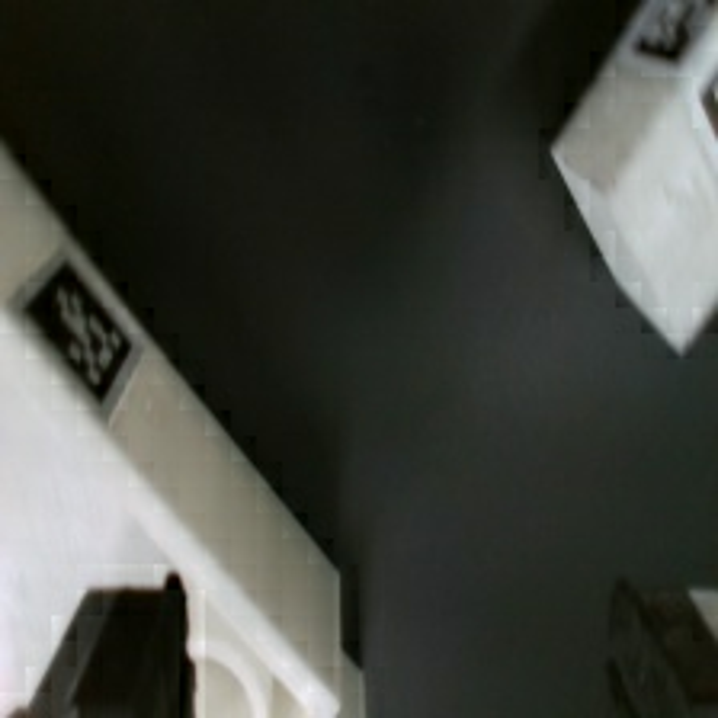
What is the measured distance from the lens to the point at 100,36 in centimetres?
12.4

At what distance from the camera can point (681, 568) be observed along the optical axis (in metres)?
0.17

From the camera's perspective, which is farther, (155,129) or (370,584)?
(370,584)

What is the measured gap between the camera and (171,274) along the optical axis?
138mm

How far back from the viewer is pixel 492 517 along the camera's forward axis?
0.527 feet

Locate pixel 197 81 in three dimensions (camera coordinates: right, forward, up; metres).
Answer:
(-0.042, 0.128, 0.038)

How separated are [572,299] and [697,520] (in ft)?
0.21

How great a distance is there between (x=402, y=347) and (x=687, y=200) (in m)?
0.07

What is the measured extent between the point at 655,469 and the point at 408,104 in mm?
102

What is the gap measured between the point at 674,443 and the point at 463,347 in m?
0.07

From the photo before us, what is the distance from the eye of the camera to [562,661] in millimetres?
175

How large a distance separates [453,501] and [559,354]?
4.0 centimetres

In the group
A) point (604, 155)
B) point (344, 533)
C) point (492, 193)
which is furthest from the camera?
point (344, 533)

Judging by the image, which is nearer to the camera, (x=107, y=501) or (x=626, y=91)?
(x=626, y=91)

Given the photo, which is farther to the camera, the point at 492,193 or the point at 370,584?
the point at 370,584

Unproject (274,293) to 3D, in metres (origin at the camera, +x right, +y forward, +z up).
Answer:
(-0.025, 0.141, 0.009)

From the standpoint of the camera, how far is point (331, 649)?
145 mm

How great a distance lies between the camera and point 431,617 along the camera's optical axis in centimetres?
16.8

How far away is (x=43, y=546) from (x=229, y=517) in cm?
6.2

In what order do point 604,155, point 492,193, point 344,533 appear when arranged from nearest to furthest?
1. point 604,155
2. point 492,193
3. point 344,533

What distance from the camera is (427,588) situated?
165 mm

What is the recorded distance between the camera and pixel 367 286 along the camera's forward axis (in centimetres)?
14.2

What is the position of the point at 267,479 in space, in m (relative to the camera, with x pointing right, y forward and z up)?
(-0.029, 0.153, -0.021)
